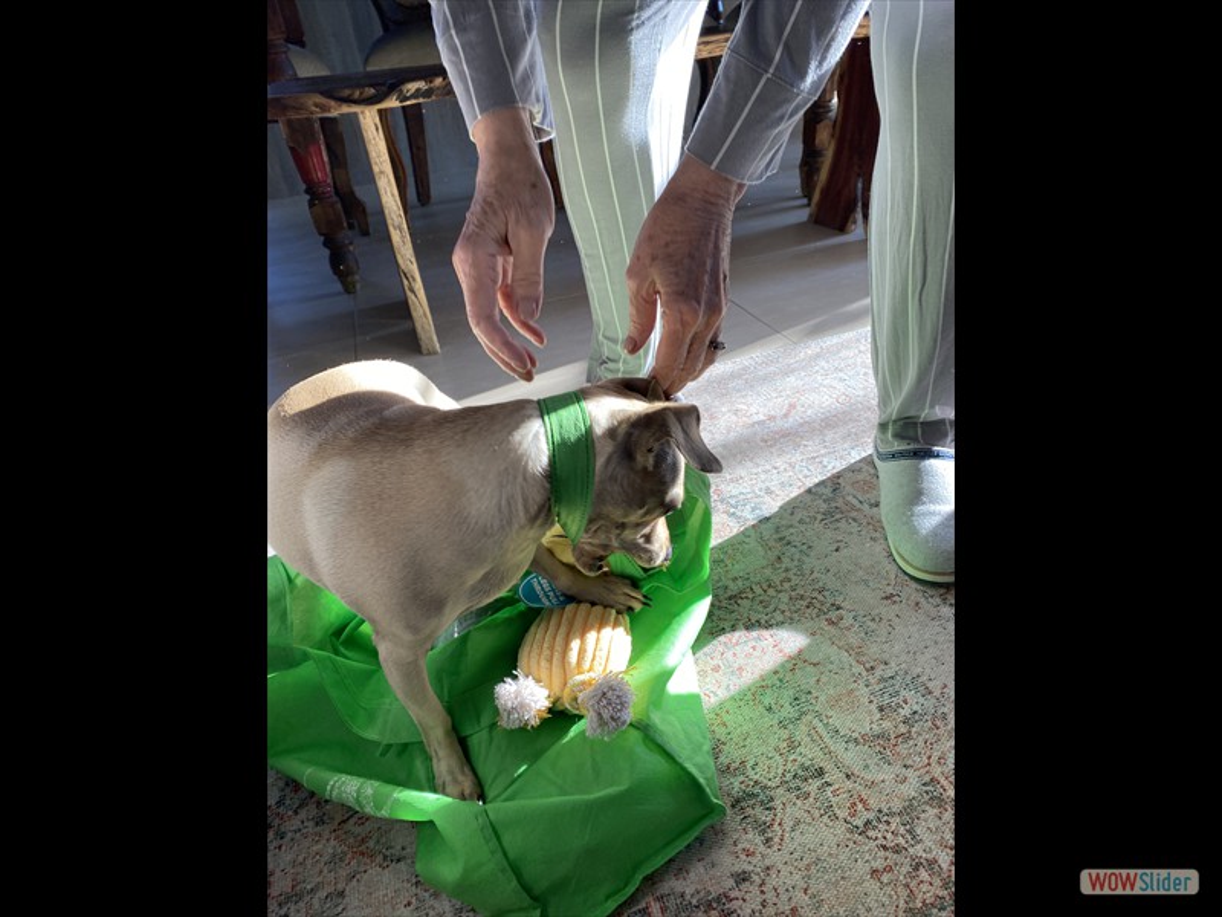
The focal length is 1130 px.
[request] I want to know how far the white slipper is from the camera.
Options: 0.81 meters | 1.86 meters | 2.81 meters | 1.23 meters
[reply] 1.23 meters
[request] Find the distance between the wooden table leg located at [399, 233] and the camera.
Options: 1.73 meters | 5.20 meters | 3.00 meters | 9.02 meters
[reply] 1.73 meters
[request] Along the viewing direction, how far away is the surface at [782, 83]?
Options: 0.34 meters | 1.73 meters | 1.01 meters | 0.59 meters
[reply] 1.01 meters
